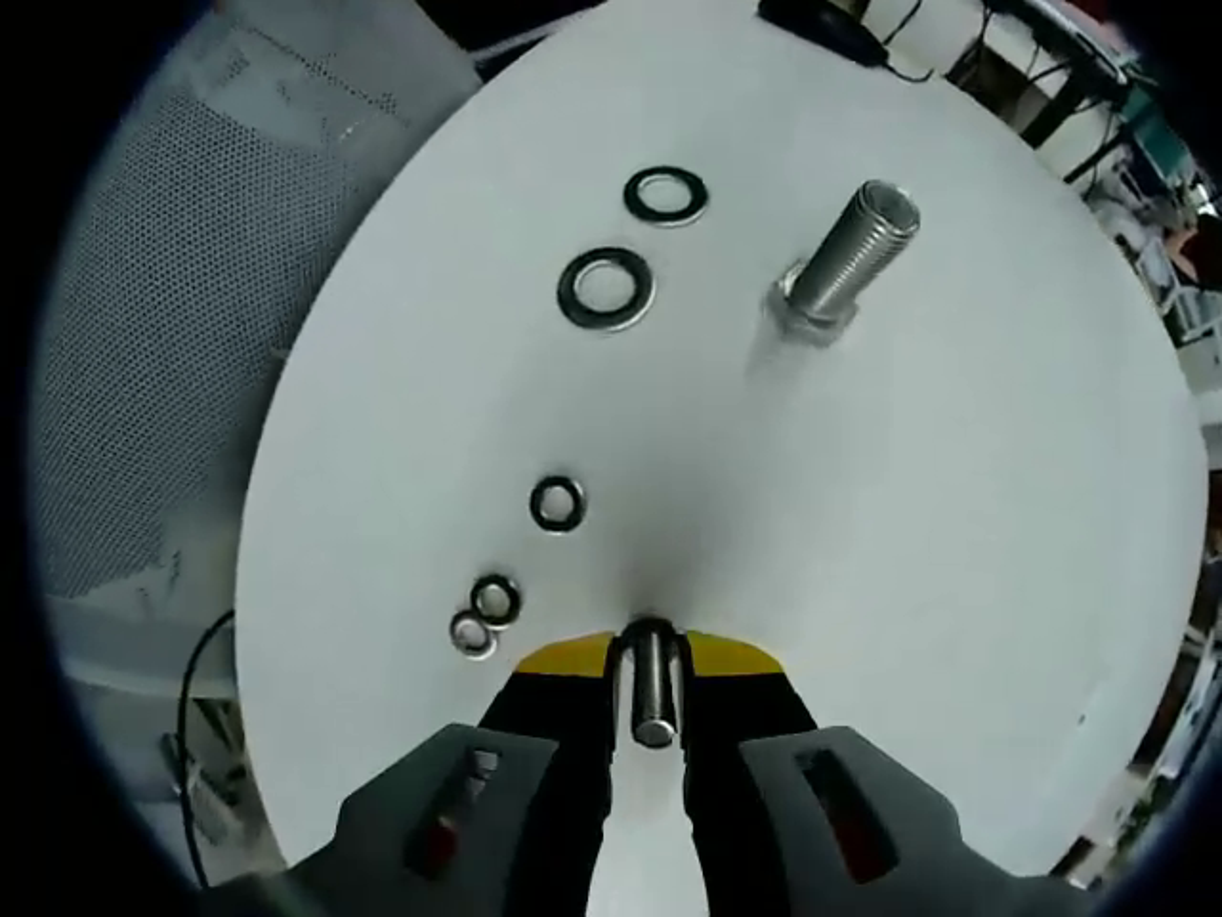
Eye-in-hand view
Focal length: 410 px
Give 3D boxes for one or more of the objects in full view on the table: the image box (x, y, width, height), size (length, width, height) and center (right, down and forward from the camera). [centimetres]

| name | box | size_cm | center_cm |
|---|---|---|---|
| large silver bolt | [768, 180, 152, 166] | [2.7, 2.4, 6.8] | [6.7, -5.6, 9.9] |

